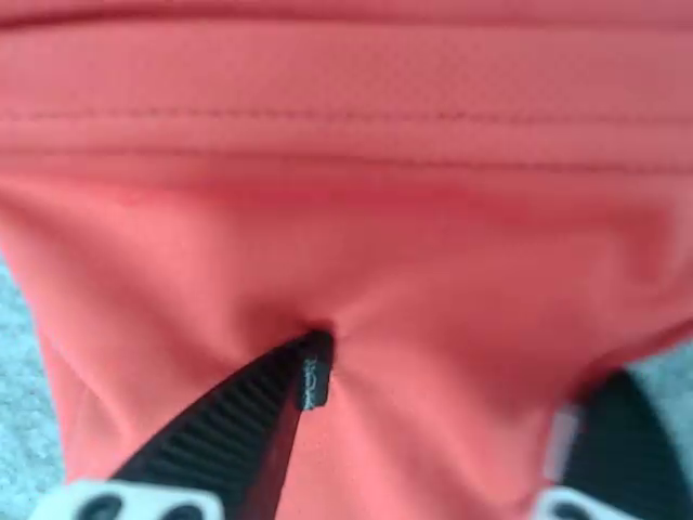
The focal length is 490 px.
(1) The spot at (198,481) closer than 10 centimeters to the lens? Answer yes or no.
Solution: yes
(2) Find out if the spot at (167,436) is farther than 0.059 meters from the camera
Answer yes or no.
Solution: yes
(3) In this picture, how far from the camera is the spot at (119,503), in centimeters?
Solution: The spot at (119,503) sits about 7.2 centimeters away.
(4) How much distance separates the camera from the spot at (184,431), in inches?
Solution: The depth is 3.6 inches.
